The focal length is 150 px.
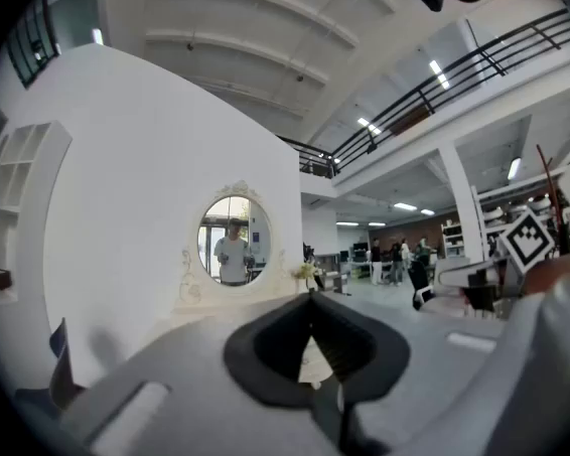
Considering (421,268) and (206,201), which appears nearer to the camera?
(206,201)

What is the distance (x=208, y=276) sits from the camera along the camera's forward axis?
0.963 meters

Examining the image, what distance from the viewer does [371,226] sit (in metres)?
5.592

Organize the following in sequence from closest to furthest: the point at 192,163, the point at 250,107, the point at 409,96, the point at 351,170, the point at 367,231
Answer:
the point at 192,163, the point at 409,96, the point at 351,170, the point at 250,107, the point at 367,231

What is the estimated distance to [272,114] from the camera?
458.1 cm

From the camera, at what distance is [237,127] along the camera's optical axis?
1195 millimetres

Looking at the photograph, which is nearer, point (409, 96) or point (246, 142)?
point (246, 142)

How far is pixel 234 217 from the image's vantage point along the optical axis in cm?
111.7

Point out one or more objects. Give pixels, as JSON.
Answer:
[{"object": "mirror", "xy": [234, 240]}]

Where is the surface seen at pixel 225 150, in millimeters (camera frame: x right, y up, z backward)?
(-499, 619, -1124)

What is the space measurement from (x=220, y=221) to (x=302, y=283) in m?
0.784

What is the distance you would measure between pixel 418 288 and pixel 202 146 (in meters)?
3.703

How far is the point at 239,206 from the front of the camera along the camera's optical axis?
3.731 feet

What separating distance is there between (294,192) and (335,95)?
412.9 centimetres

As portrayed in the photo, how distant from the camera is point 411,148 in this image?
181.3 centimetres

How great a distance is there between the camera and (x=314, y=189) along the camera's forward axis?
3.561 metres

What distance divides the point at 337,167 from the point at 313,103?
2.666 metres

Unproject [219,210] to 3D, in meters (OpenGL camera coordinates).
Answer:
(-0.482, 0.120, -1.079)
